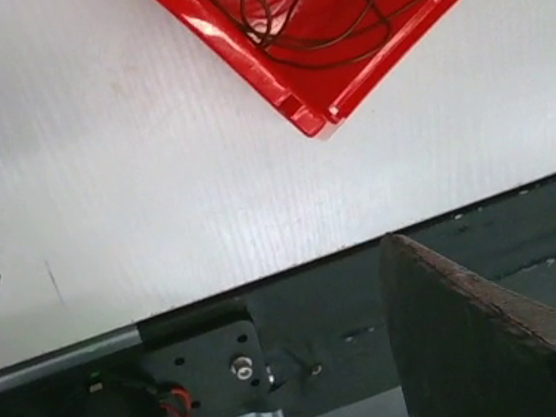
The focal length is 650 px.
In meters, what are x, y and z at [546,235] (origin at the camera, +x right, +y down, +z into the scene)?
(0.173, 0.017, 0.444)

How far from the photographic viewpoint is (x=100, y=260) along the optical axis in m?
0.343

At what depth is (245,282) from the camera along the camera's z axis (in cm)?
39.4

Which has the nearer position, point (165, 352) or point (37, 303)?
point (37, 303)

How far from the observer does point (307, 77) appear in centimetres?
27.8

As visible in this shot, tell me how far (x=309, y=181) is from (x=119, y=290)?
0.122 meters

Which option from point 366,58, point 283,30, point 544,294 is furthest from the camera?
point 544,294

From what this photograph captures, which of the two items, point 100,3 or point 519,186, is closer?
point 100,3

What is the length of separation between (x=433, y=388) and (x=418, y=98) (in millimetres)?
256

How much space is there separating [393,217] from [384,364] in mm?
121

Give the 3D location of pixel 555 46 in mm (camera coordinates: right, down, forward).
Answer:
(151, -89, 367)

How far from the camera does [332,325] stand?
427 millimetres

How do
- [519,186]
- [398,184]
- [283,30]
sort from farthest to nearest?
[519,186]
[398,184]
[283,30]

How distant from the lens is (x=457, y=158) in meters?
0.386

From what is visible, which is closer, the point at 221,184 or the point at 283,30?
the point at 283,30

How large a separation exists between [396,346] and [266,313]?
264 mm

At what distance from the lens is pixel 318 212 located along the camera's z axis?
1.229 feet

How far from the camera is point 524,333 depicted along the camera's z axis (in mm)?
93

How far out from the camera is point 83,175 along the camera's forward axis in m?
0.315

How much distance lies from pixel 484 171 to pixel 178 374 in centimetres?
22.1

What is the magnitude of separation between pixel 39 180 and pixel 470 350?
0.253m

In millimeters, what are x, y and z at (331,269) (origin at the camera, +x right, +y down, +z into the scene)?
(31, 36, 401)

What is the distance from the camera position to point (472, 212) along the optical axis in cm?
41.3
